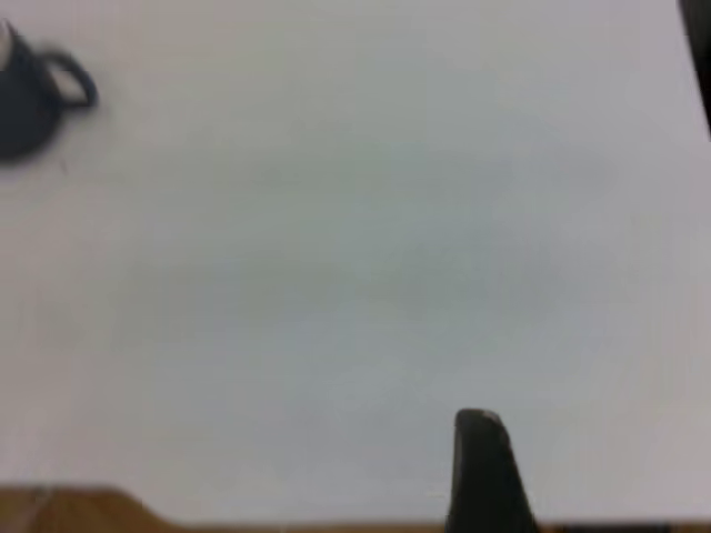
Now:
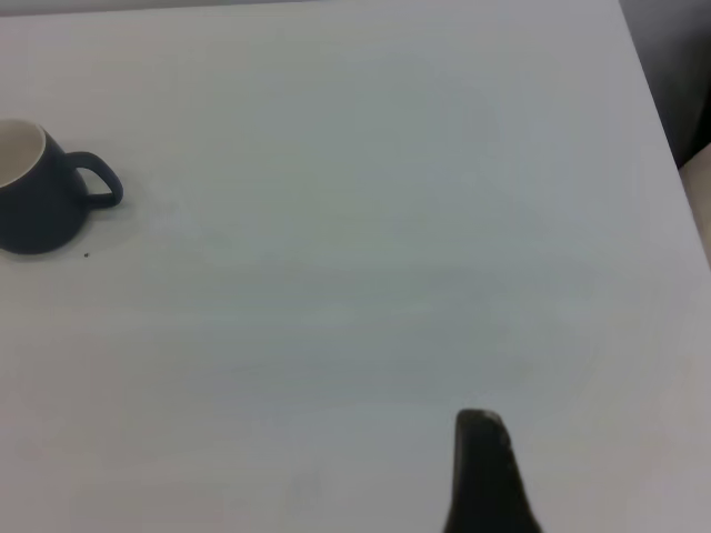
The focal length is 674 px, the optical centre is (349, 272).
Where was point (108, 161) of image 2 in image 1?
[82, 58]
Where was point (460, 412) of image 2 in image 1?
on the gripper
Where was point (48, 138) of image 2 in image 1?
[14, 36]
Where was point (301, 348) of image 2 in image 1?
[292, 270]
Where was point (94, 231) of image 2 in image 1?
[70, 137]
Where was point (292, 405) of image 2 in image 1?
[283, 329]
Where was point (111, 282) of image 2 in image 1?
[89, 194]
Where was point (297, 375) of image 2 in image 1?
[287, 299]
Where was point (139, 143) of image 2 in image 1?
[115, 39]
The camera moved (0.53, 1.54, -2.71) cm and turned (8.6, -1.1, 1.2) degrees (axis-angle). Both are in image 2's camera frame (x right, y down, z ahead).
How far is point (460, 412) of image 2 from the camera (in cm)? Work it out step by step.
Match in image 1: it moves with the camera, so can't triangulate
Estimated depth ≈ 48.4 cm
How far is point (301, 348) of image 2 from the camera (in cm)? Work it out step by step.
Match in image 1: (292, 270)
Lens distortion: small
Corrected for the turn = (292, 270) rotated by (-8.6, 1.1, -1.2) degrees = (306, 373)
Disparity in y = 373 - 348 = 25 px
Pixels from centre = 373 - 272 = 101 px
Depth = (focal length × move down - pixels from centre × move ahead) / disparity = (674 × 1.54 - 101 × (-2.71)) / 25 = (1037.96 - (-273.71)) / 25 = 1311.67 / 25 = 52.5 cm
